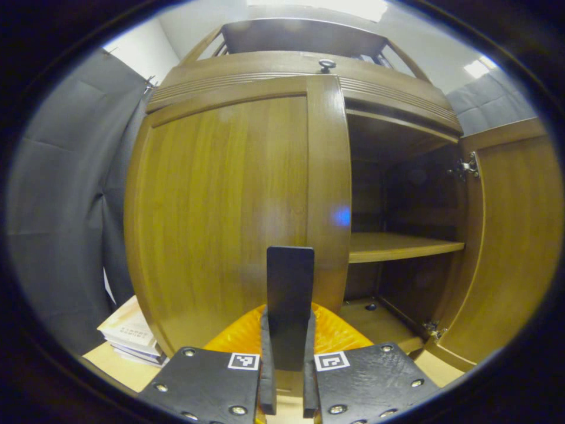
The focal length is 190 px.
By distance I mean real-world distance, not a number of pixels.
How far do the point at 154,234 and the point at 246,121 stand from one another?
0.618 feet

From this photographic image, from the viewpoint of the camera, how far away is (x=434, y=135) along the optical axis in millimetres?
233

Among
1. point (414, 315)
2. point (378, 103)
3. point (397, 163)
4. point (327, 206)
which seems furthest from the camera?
point (397, 163)

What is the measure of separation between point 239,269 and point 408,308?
0.504m

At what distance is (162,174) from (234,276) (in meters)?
0.163

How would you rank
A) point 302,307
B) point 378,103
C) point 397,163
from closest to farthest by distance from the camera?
1. point 302,307
2. point 378,103
3. point 397,163

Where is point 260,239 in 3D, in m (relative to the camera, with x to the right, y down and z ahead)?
(-0.020, 0.029, 0.167)

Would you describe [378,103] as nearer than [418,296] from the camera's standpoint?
Yes

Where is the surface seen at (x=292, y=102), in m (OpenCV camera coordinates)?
(0.010, -0.127, 0.161)

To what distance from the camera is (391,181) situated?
53.6 cm

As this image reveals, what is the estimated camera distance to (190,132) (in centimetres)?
18.7

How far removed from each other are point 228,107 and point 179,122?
73 millimetres

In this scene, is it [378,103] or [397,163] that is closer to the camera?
[378,103]

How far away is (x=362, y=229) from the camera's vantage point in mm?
573

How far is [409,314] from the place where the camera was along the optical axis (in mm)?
359

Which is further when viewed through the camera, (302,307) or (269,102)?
(269,102)

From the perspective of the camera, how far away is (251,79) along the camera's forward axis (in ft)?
0.691

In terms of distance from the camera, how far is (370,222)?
0.574 metres

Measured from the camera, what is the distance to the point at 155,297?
197 millimetres

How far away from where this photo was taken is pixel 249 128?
0.172 m

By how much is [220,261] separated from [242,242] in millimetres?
35

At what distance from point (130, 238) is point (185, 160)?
152mm

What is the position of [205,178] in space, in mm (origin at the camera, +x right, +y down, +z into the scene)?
(-80, -40, 182)
